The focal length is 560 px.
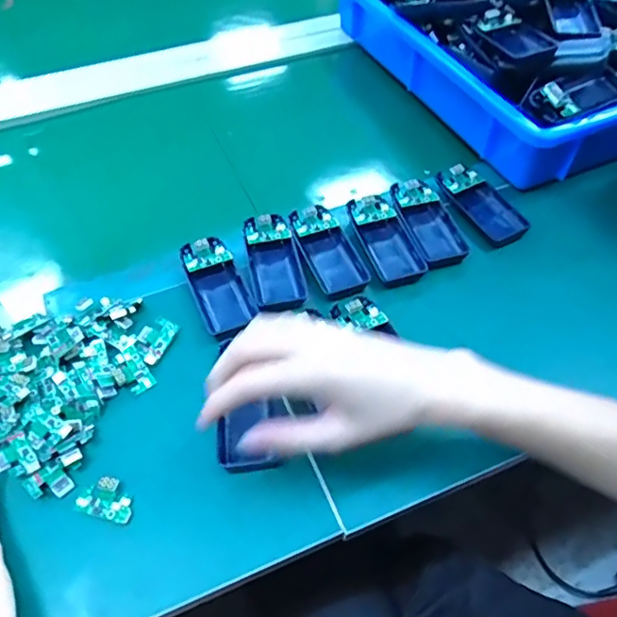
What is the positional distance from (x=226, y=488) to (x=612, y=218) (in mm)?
470

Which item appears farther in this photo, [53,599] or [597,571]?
[597,571]

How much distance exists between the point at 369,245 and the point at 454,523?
2.719 ft

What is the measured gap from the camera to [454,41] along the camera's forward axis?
2.031 feet

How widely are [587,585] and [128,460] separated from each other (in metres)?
1.032

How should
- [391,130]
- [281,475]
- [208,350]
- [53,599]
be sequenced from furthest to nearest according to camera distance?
[391,130] → [208,350] → [281,475] → [53,599]

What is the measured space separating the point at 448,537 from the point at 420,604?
2.207 ft

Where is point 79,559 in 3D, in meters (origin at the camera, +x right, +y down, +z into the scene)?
(-0.149, 0.164, 0.365)

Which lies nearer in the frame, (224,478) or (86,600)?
(86,600)

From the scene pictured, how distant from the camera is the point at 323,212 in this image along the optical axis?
534 mm

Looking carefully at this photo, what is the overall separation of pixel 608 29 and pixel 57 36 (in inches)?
35.79

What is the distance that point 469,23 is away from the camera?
1.986 ft

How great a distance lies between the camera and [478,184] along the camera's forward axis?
0.565 m

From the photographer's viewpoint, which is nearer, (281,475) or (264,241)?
(281,475)

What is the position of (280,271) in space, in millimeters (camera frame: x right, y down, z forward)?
(-25, -34, 509)

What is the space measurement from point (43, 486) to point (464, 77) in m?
0.531

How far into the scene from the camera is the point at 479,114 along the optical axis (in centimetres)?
56.5

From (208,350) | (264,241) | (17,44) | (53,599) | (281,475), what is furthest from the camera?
(17,44)

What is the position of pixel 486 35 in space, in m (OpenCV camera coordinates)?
(0.181, -0.279, 0.572)

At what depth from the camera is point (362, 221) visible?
53.1 centimetres

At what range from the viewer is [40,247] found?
64.2 centimetres

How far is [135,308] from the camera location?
47.5cm

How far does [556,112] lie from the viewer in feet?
1.710
